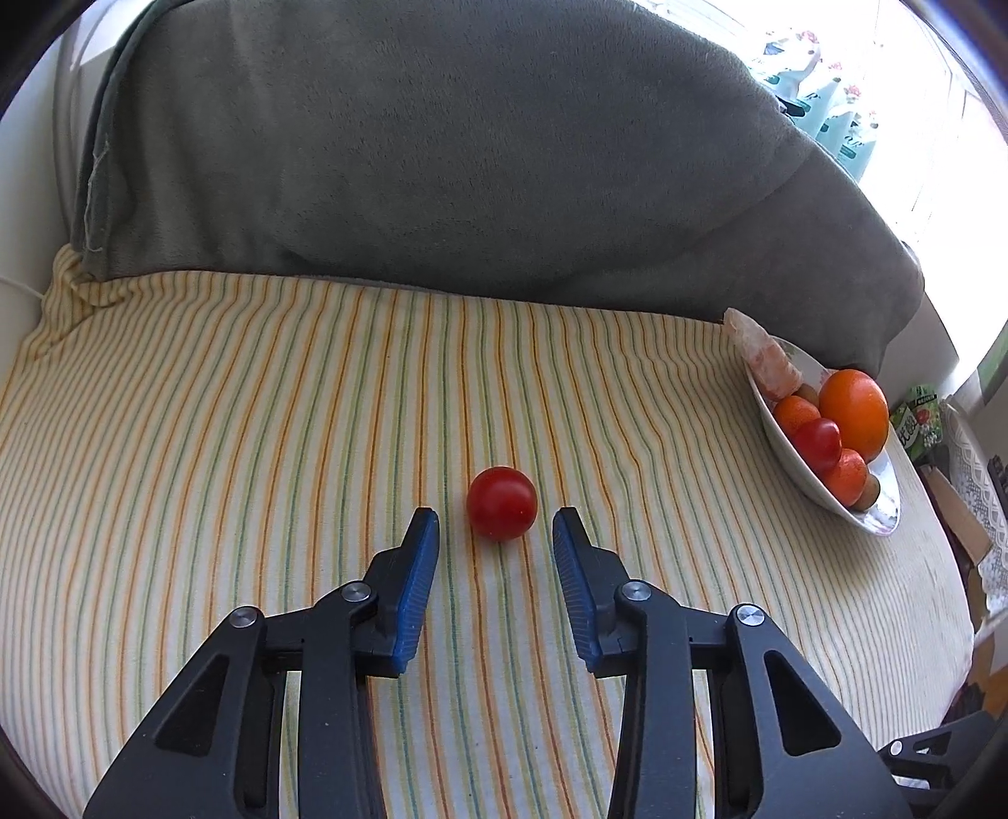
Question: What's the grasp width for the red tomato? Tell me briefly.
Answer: Looks like 0.9 inches.

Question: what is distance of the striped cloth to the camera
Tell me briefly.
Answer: Estimated at 5.4 inches.

